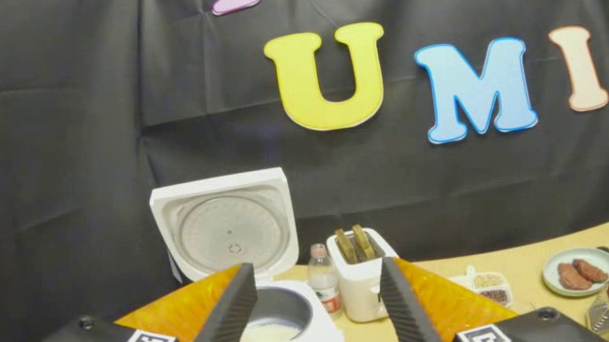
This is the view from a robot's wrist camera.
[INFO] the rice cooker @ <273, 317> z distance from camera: 600 millimetres.
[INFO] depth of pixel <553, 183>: 678 millimetres.
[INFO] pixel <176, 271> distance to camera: 1039 millimetres.
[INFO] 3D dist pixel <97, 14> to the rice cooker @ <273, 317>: 1209 millimetres.
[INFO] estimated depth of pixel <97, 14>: 738 millimetres.
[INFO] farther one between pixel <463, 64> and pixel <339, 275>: Pixel <463, 64>.
